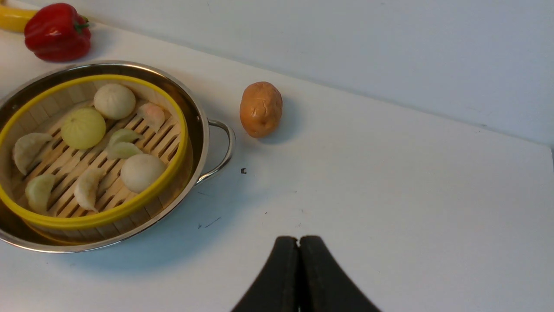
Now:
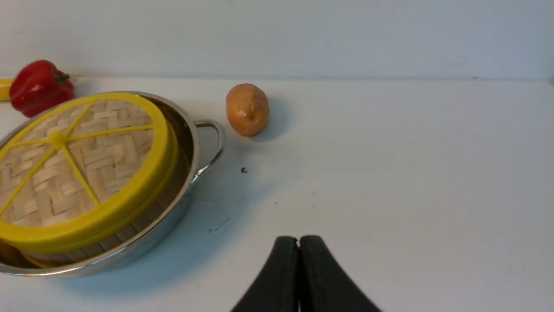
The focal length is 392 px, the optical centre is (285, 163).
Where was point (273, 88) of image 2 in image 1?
[289, 86]
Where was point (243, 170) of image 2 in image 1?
[243, 170]
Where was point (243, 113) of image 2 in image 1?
[256, 117]
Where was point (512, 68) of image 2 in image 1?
[521, 127]
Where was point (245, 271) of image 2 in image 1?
[225, 275]
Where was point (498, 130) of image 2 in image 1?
[489, 189]
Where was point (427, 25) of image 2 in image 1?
[454, 70]
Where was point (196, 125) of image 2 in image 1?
[209, 123]
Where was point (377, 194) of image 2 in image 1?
[362, 227]
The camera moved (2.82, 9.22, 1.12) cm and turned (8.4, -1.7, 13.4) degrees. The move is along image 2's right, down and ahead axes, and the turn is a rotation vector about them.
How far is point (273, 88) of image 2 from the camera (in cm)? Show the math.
In image 1: (289, 86)
Lens distortion: small
With the camera's turn undone = (289, 86) rotated by (-8.4, 1.7, -13.4) degrees = (289, 144)
Shift in y = 144 − 88 = 56 px
Pixels from centre = 144 − 163 = -19 px
Depth = (focal length × move down − pixels from centre × move ahead) ÷ shift = (392 × 9.22 − (-19) × 1.12) ÷ 56 = (3614.24 − (-21.28)) ÷ 56 = 3635.52 ÷ 56 = 64.9 cm
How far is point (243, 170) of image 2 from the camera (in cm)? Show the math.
In image 1: (243, 170)
Lens distortion: small
With the camera's turn undone = (243, 170) rotated by (-8.4, 1.7, -13.4) degrees = (264, 236)
Shift in y = 236 − 170 = 66 px
Pixels from centre = 236 − 163 = 73 px
Depth = (focal length × move down − pixels from centre × move ahead) ÷ shift = (392 × 9.22 − 73 × 1.12) ÷ 66 = (3614.24 − 81.76) ÷ 66 = 3532.48 ÷ 66 = 53.5 cm
